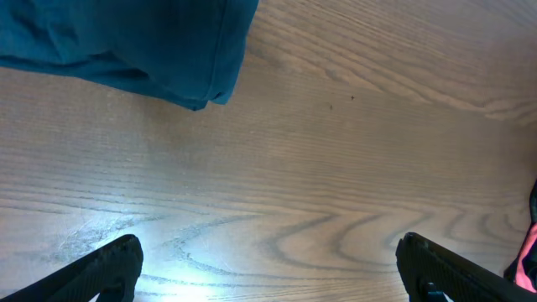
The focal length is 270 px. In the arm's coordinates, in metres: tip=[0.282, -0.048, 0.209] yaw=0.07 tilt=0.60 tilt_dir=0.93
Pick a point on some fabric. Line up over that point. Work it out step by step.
Fabric: pixel (157, 49)
Going straight down, the gripper lands at: (187, 178)
Offset right in the image ≈ -0.035 m
Offset up in the image ≈ 0.107 m
Image right, in the arm's axes = (cos(yaw), sin(yaw)) = (cos(0.07), sin(0.07)) = (0.998, 0.070)
Image up, in the arm's axes = (-sin(yaw), cos(yaw)) = (-0.070, 0.998)
Move = offset right × image right + offset up × image up = -0.035 × (0.998, 0.070) + 0.107 × (-0.070, 0.998) = (-0.042, 0.104) m
Target = tip + move = (0.282, -0.048) + (-0.042, 0.104) = (0.240, 0.056) m
Distance to move = √((-0.042)² + 0.104²) = 0.112 m
Lined up to begin with (within 0.02 m)? 0.112 ≥ 0.02, so no
